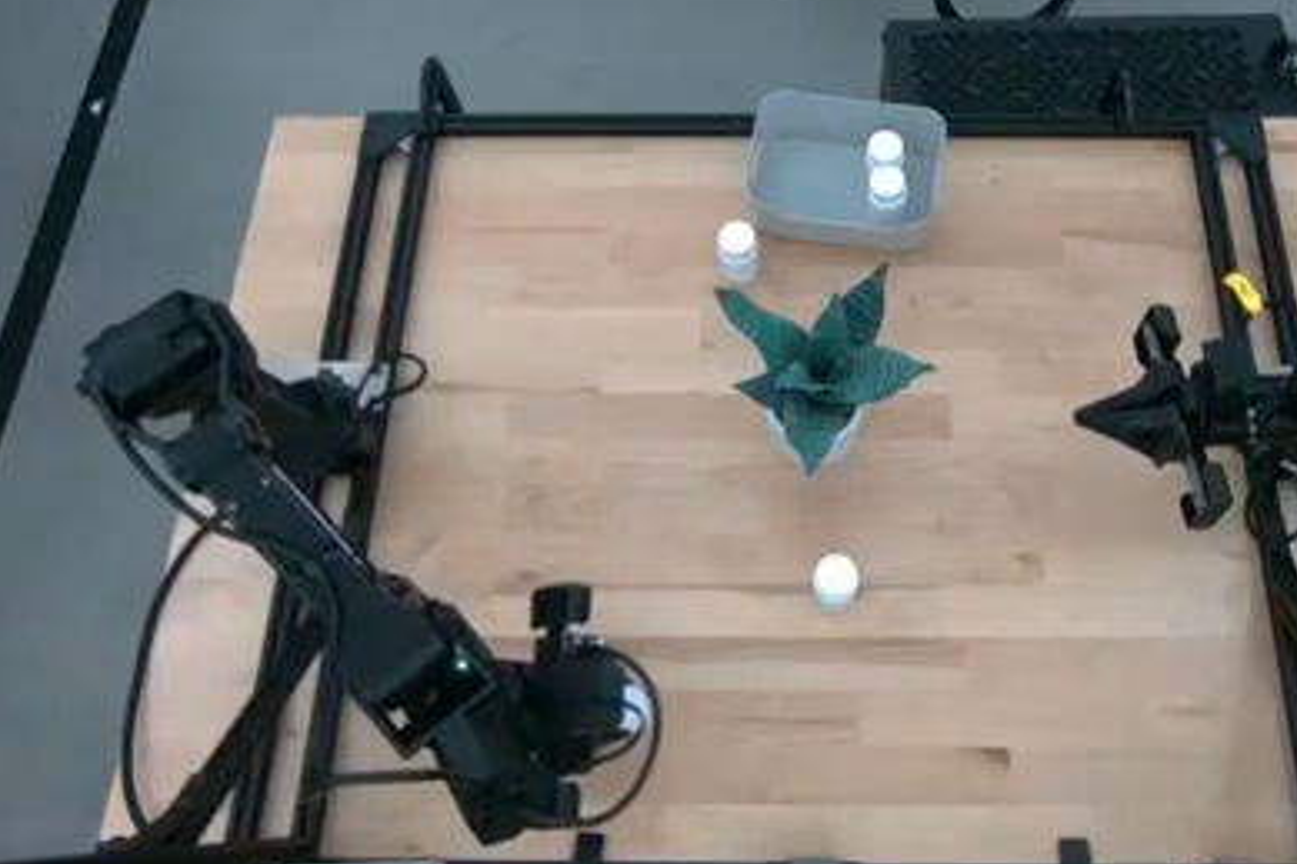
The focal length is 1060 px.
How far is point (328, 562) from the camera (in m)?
0.672
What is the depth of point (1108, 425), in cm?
84.3
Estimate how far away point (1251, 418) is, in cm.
78.1
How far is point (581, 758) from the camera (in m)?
0.821
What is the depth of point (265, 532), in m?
0.654
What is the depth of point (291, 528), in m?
0.660
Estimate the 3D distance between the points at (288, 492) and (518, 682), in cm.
23.5
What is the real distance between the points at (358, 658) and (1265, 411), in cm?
64.8
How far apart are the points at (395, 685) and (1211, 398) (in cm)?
62.8
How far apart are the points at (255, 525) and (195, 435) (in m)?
0.066
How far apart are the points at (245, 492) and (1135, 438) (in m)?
0.643
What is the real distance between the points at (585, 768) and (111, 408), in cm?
42.6
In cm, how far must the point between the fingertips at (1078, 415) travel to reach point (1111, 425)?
2.7
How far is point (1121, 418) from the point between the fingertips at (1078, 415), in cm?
3.3
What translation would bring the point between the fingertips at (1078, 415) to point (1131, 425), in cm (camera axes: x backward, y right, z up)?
1.5, 3.8, -0.6
